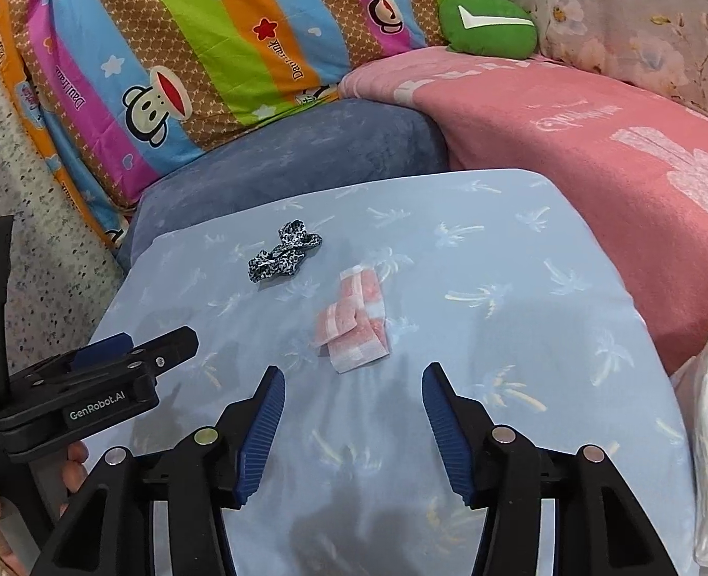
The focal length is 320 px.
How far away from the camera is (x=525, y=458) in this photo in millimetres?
64

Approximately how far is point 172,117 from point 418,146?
25.41 inches

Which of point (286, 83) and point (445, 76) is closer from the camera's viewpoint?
point (445, 76)

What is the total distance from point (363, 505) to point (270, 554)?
7.3 cm

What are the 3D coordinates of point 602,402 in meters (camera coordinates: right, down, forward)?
(0.173, 0.078, 0.163)

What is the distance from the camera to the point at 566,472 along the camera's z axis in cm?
6.2

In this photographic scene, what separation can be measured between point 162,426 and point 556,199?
483 millimetres

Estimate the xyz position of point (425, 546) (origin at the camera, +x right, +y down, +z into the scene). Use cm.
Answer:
(4.1, 14.8, 13.8)

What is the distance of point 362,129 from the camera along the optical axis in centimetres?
63.9

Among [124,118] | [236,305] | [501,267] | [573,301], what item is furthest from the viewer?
[124,118]

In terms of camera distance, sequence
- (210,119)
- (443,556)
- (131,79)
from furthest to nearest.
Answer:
(210,119) > (131,79) > (443,556)

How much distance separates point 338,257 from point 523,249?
0.613 ft

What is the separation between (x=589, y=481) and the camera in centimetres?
5.2

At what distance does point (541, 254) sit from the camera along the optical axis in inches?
10.54

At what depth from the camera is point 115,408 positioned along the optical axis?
102mm

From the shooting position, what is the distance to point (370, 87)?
2.516 feet

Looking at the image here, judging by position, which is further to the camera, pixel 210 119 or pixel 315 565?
pixel 210 119

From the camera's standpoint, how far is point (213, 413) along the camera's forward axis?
237 millimetres

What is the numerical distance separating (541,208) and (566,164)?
0.114 metres

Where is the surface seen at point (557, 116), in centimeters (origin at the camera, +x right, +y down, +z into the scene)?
(31.9, -27.2, 38.0)

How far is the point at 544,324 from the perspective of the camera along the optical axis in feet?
0.721

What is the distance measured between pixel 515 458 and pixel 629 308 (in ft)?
0.797

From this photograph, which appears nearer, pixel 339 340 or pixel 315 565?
pixel 315 565
